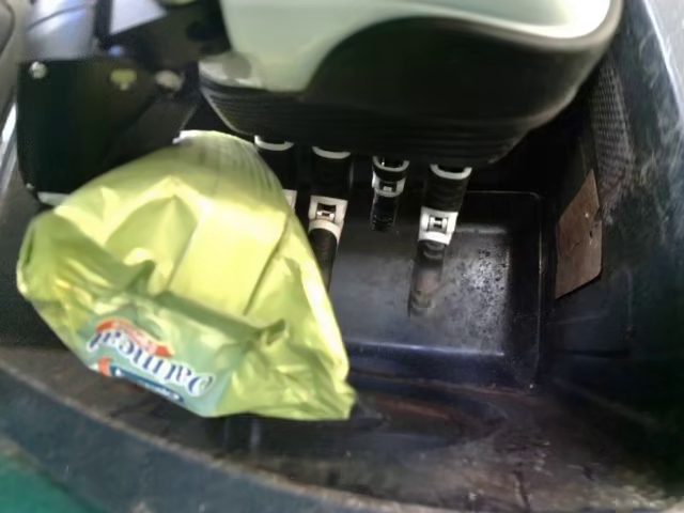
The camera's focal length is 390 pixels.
Weighing the point at [518, 174] against the point at [558, 362] for camera distance, the nearer is the point at [558, 362].
The distance from the camera to the point at [579, 182] exceeds that to the point at [635, 140] by 3.2 inches.
A string stretched from the point at [518, 174] to the point at [502, 278] would measure 4.0 inches.
